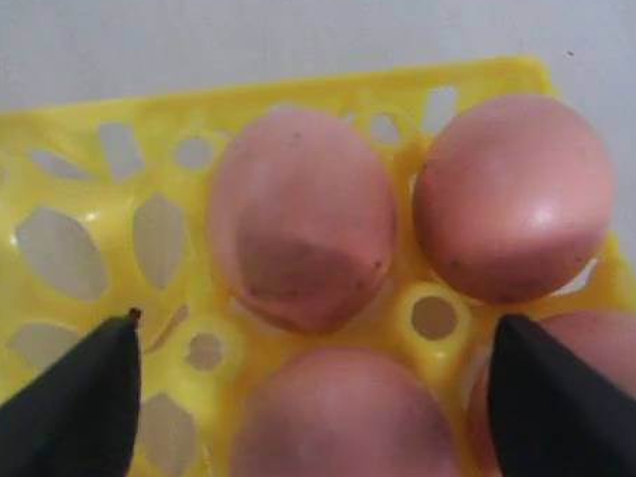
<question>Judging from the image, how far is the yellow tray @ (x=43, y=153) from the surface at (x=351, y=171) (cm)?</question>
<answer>9.0</answer>
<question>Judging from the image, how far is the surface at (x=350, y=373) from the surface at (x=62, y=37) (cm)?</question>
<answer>17.3</answer>
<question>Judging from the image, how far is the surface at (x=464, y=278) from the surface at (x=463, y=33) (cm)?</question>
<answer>12.3</answer>
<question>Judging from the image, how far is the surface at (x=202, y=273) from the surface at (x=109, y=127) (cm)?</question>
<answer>6.1</answer>
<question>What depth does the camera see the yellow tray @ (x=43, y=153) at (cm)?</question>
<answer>18.3</answer>
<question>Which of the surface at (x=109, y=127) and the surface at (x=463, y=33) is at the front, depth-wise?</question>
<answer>surface at (x=109, y=127)</answer>
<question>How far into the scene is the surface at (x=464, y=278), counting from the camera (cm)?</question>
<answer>15.3</answer>
